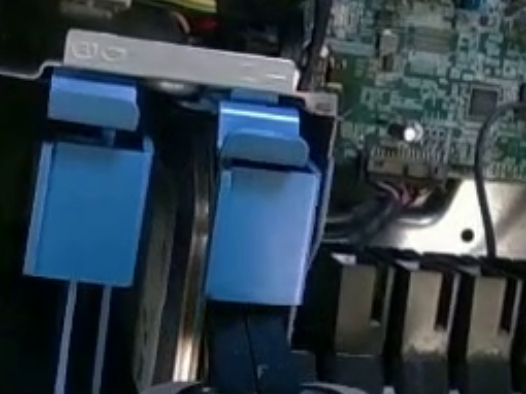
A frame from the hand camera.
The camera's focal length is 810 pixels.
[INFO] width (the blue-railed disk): 2.0 centimeters
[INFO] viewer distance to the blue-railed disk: 15.9 centimeters
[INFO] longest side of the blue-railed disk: 4.0 centimeters
